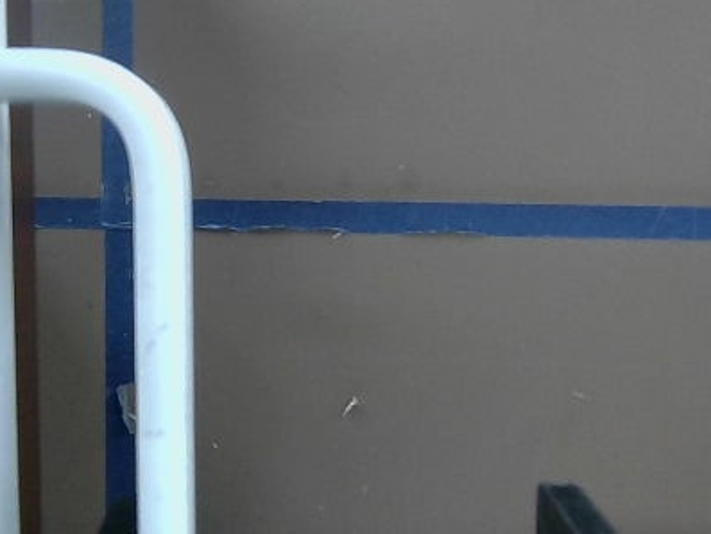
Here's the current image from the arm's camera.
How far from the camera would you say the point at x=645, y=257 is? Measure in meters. ~0.252 m
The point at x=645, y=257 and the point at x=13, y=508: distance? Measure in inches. ~7.4 in
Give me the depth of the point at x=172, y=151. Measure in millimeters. ~127 mm
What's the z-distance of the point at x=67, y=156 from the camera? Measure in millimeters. ~256 mm
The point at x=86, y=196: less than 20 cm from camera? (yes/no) No
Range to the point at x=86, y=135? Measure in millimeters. ~255 mm
